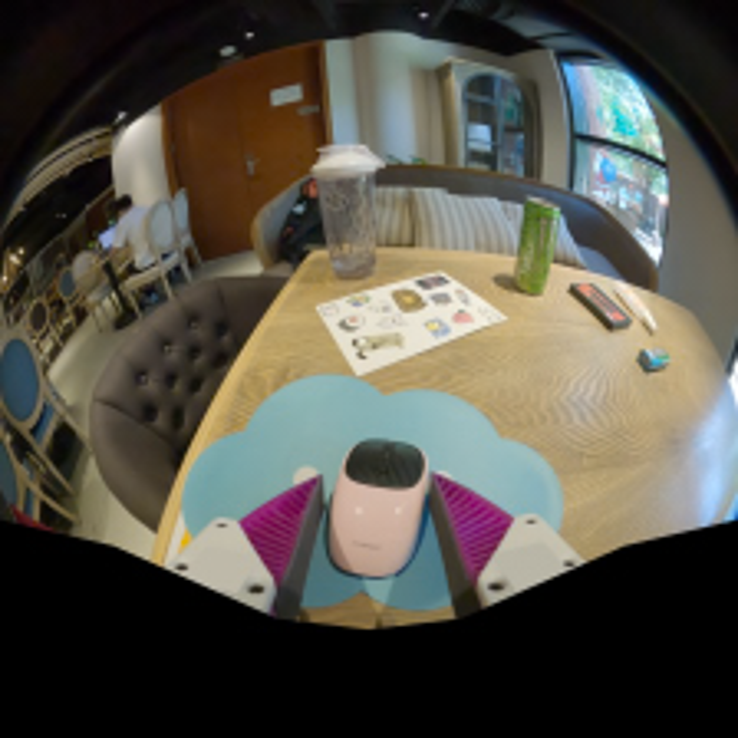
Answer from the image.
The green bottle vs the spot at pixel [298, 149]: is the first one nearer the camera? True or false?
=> True
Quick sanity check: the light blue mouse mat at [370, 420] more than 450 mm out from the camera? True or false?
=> False
